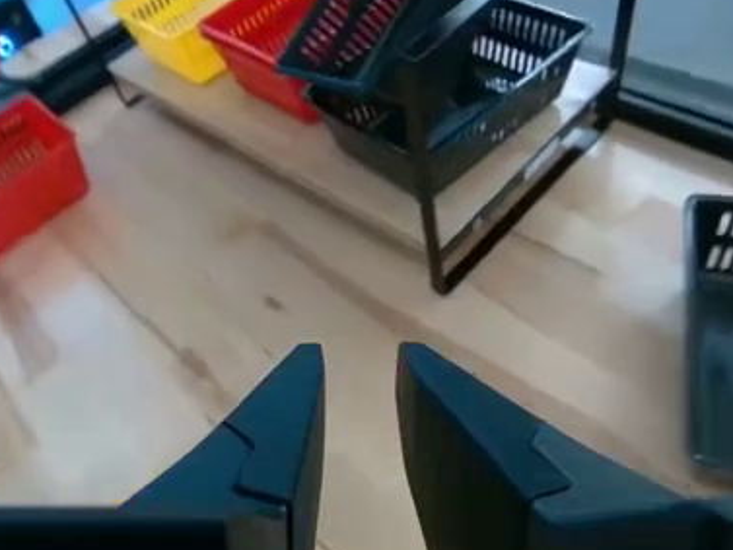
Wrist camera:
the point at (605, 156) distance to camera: 47 cm
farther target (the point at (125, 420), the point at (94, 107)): the point at (94, 107)
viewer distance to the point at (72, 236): 52 cm
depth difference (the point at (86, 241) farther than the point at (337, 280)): 7 cm
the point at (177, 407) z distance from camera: 40 cm
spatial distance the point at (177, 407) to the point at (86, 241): 20 cm
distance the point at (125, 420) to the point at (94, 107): 39 cm
